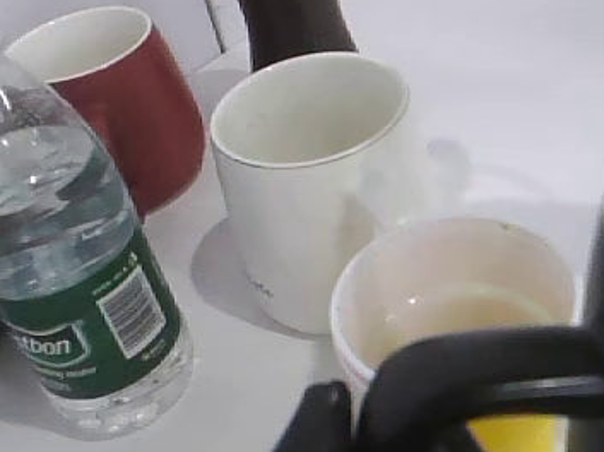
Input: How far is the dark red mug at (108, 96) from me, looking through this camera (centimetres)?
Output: 42.2 cm.
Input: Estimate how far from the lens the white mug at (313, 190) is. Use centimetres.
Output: 31.3 cm.
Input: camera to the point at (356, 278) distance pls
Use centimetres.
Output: 26.7 cm.
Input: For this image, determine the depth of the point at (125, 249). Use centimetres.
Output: 30.3 cm.
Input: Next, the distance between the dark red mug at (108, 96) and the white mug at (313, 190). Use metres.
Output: 0.155 m.
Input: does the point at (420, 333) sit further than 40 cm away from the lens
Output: Nope.
